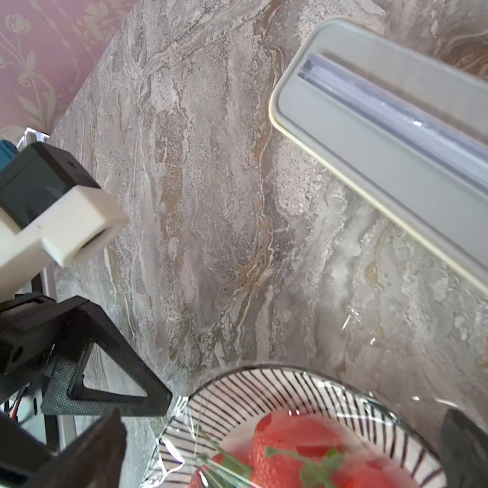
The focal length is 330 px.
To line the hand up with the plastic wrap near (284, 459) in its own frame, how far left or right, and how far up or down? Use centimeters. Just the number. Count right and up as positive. 0.2, -5.8
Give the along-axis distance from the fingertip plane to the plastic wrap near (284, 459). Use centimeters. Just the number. 2.8
